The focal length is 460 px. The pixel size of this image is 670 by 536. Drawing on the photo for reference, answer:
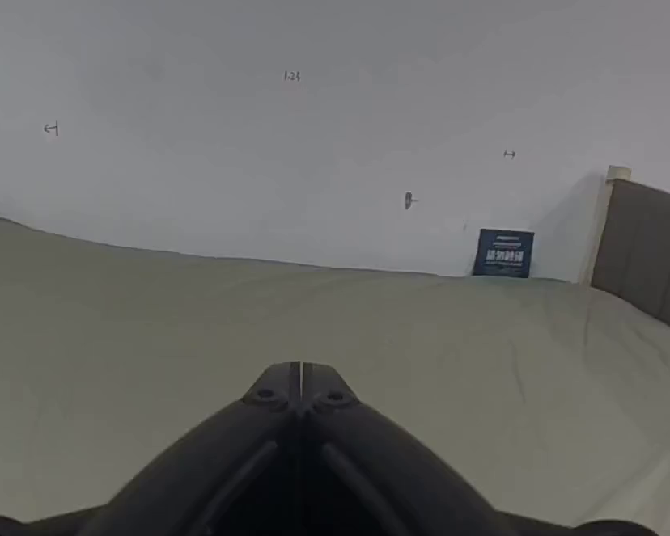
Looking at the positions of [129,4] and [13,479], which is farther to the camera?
[129,4]

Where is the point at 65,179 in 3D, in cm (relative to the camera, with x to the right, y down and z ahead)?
(-72.7, -21.0, 108.2)

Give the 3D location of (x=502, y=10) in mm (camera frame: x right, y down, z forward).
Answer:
(460, -660, 1036)

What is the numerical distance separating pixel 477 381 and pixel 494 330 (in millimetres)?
207

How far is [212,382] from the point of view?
63.6cm

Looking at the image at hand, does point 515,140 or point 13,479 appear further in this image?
point 515,140

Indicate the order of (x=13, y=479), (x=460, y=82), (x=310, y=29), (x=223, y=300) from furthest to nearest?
(x=460, y=82) → (x=310, y=29) → (x=223, y=300) → (x=13, y=479)

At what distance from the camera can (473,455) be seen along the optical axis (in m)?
0.556

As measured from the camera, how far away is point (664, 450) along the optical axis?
53.5 centimetres

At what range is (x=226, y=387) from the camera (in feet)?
2.066

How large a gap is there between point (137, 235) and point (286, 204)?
409 mm

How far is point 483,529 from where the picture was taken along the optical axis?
60 mm

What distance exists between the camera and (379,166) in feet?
3.778

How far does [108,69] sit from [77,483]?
989 millimetres

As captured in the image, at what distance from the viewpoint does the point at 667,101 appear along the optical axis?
1.171 m

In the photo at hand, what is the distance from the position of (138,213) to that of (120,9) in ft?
1.767

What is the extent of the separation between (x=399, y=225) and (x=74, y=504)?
3.270ft

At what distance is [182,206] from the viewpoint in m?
1.135

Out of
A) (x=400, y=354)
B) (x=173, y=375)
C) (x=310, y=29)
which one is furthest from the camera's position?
(x=310, y=29)

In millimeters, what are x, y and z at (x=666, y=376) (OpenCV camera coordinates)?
(600, 229, 702)

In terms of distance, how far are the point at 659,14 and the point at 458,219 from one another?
95.8cm

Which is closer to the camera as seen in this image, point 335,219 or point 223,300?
point 223,300

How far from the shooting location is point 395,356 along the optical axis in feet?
2.544
